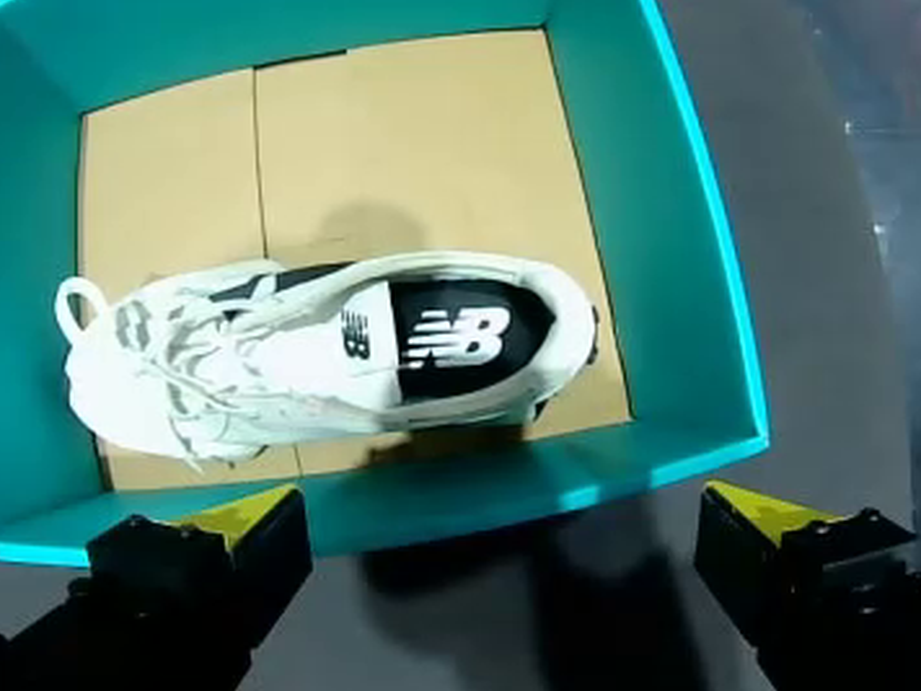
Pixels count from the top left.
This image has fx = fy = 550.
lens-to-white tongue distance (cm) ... 22
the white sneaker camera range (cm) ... 23
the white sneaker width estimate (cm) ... 7
